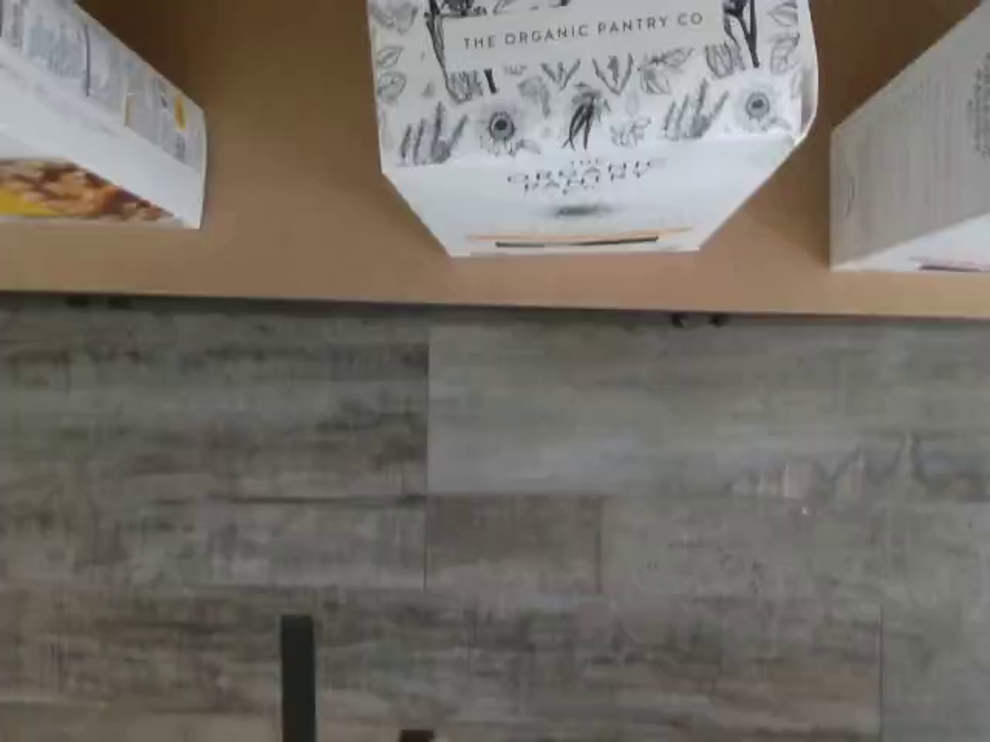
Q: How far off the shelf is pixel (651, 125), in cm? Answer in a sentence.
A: Pixel (651, 125) is 18.4 cm above the shelf.
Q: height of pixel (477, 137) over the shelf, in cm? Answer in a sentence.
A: Pixel (477, 137) is 18.4 cm above the shelf.
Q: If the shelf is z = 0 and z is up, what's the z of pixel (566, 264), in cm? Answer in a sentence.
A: Relative to the shelf, the height of pixel (566, 264) is 0.0 cm.
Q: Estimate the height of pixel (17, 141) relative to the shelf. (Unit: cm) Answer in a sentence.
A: Relative to the shelf, the height of pixel (17, 141) is 15.3 cm.
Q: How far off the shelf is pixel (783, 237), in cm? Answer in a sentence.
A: Relative to the shelf, the height of pixel (783, 237) is 0.0 cm.
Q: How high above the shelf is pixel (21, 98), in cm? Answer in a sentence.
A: Measured up from the shelf, pixel (21, 98) is at 16.1 cm.
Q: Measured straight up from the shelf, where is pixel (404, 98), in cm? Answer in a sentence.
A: Relative to the shelf, the height of pixel (404, 98) is 18.4 cm.
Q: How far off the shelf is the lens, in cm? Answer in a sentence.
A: The lens's height over the shelf is 44.6 cm.
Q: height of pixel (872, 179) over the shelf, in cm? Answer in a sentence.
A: Pixel (872, 179) is 6.1 cm above the shelf.
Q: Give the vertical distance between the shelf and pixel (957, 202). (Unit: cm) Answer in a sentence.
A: Relative to the shelf, the height of pixel (957, 202) is 14.2 cm.
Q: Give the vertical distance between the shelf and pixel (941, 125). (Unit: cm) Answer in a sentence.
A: Relative to the shelf, the height of pixel (941, 125) is 13.1 cm.
